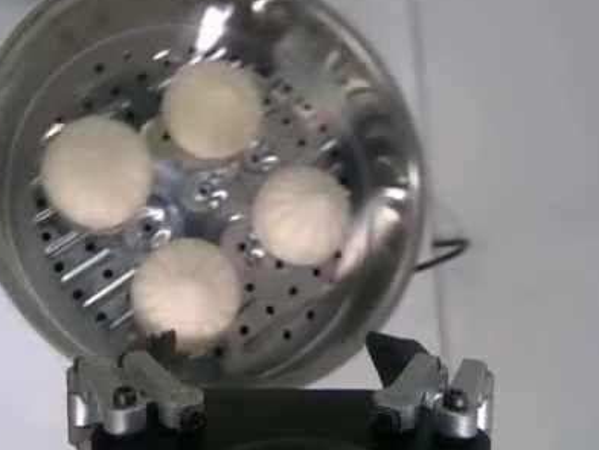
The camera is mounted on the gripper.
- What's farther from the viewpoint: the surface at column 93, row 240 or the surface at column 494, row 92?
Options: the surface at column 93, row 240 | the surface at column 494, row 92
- the surface at column 494, row 92
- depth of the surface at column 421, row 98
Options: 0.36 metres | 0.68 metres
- 0.68 metres
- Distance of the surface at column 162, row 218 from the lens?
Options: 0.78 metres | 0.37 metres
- 0.37 metres
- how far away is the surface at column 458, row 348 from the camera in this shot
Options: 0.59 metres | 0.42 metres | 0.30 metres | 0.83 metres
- 0.59 metres
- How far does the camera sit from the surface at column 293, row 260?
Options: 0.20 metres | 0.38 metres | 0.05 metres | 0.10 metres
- 0.38 metres
